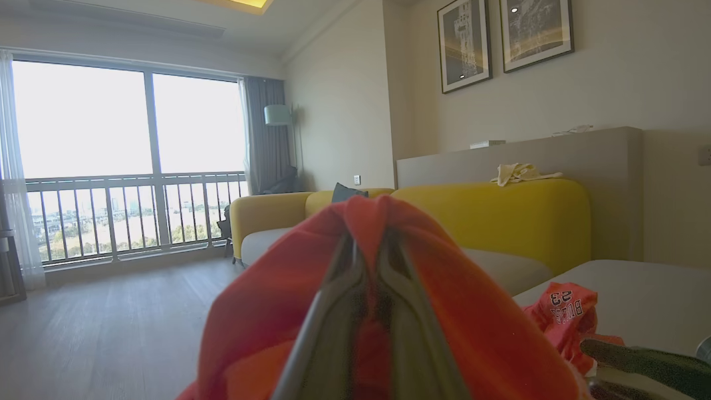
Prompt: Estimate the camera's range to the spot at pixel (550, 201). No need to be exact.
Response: 1.2 meters

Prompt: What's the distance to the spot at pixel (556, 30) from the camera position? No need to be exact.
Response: 1.6 meters

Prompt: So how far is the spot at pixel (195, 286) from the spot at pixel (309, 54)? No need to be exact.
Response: 2.3 meters

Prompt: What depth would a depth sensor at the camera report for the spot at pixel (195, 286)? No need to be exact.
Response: 2.4 meters

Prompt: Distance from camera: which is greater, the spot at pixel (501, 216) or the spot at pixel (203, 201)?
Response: the spot at pixel (203, 201)

